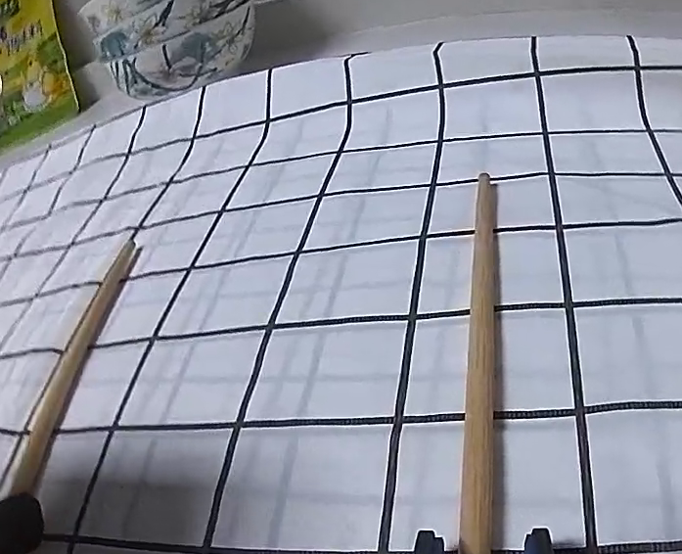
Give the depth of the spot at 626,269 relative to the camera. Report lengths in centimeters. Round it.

17 cm

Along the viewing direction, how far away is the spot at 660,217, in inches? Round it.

7 in

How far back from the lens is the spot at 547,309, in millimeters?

169 mm

